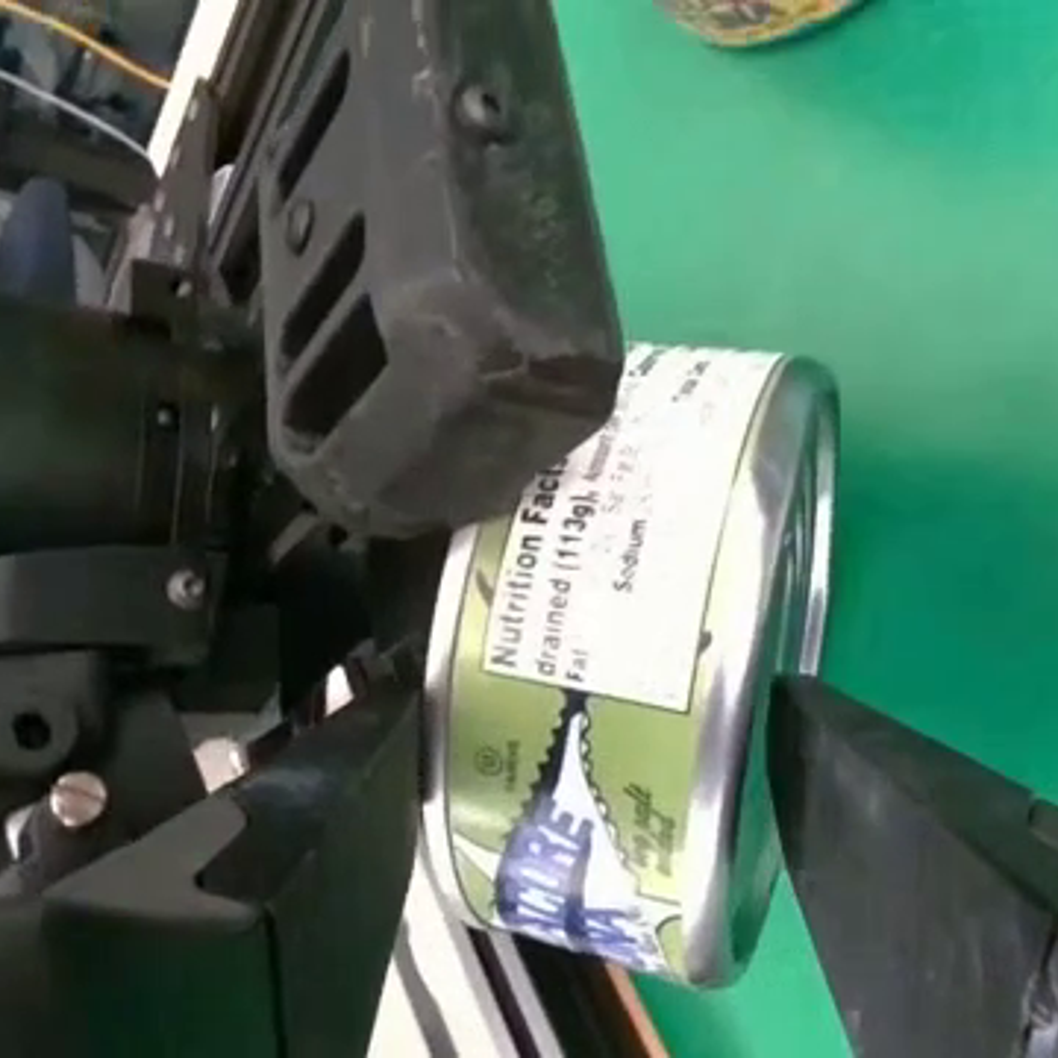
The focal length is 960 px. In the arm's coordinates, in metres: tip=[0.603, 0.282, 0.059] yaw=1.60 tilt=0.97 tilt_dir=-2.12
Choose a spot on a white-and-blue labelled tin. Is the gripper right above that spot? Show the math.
White-and-blue labelled tin: pixel (618, 662)
Where the gripper would land: (608, 703)
Offset right in the image ≈ 0.009 m
Offset up in the image ≈ 0.005 m
Image right, in the arm's axes = (cos(yaw), sin(yaw)) = (cos(1.60), sin(1.60)) = (-0.029, 1.000)
Image up, in the arm's axes = (-sin(yaw), cos(yaw)) = (-1.000, -0.029)
Move = offset right * image right + offset up * image up = 0.009 * (-0.029, 1.000) + 0.005 * (-1.000, -0.029) = (-0.005, 0.009) m
Goal = tip + move = (0.603, 0.282) + (-0.005, 0.009) = (0.598, 0.291) m
Length of the move = sqrt((-0.005)^2 + 0.009^2) = 0.010 m
Lined up (within 0.02 m)? 0.010 < 0.02, so yes
